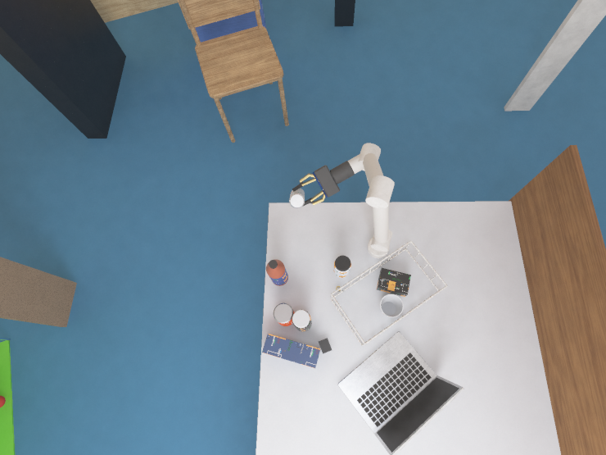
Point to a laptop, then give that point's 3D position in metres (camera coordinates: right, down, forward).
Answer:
[397, 393], at (0.342, 0.597, 1.313)

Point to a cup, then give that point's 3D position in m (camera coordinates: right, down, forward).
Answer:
(391, 306), at (0.349, 0.309, 1.431)

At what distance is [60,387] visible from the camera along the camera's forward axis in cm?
199.2

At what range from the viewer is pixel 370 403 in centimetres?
130.5

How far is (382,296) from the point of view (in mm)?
1450

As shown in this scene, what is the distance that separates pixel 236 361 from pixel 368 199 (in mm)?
1345

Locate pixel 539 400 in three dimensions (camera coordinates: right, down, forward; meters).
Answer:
(0.844, 0.617, 1.288)

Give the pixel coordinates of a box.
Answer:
[291, 351]

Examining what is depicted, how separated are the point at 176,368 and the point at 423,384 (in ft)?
4.34

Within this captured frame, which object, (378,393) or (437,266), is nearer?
(378,393)

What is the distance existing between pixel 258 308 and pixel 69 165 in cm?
162.9

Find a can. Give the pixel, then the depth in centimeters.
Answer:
[297,198], 125.2 centimeters

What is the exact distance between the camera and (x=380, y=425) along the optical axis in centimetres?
127.9

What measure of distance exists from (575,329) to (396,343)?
573 millimetres

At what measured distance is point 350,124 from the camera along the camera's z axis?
8.158 ft

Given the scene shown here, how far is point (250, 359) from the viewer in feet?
6.52

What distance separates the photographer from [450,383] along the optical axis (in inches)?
47.76

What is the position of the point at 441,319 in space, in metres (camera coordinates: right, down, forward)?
(0.538, 0.355, 1.406)

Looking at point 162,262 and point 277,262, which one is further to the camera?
point 162,262

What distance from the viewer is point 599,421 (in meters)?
1.05

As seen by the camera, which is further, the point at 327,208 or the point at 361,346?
the point at 327,208
